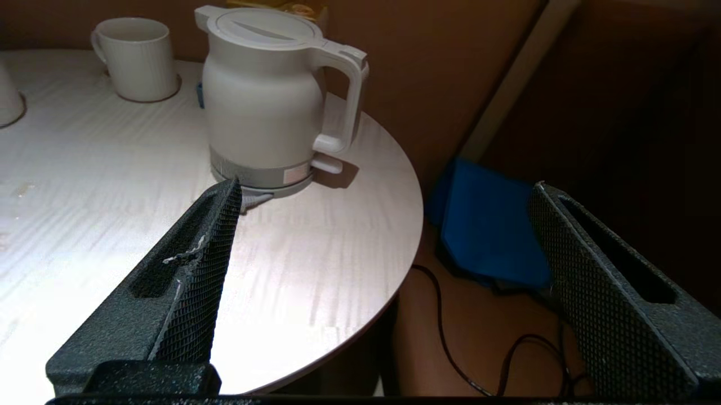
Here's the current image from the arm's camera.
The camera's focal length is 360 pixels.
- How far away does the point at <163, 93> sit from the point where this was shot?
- 56.0 centimetres.
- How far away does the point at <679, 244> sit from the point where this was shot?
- 61.8 centimetres.
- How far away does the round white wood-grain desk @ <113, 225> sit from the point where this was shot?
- 38.9 centimetres.
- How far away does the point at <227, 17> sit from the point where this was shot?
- 36.8 centimetres.
